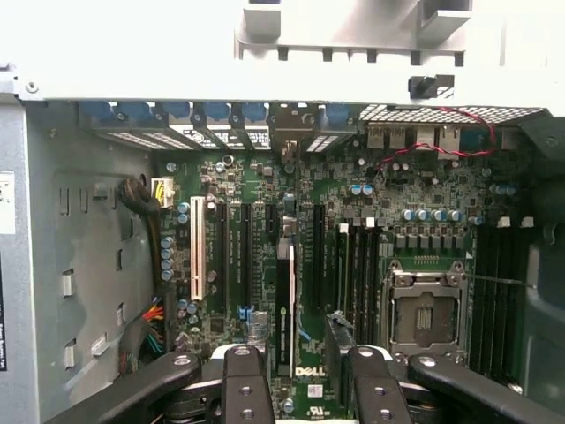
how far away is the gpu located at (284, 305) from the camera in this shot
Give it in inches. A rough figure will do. ~9 in
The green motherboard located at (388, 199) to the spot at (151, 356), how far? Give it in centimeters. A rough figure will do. ~23 cm
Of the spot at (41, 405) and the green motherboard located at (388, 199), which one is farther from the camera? the green motherboard located at (388, 199)
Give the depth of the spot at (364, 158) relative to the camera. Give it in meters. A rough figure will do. ~0.30 m
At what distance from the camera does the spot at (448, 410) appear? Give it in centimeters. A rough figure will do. ~9 cm
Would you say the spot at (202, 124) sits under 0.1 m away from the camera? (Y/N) N
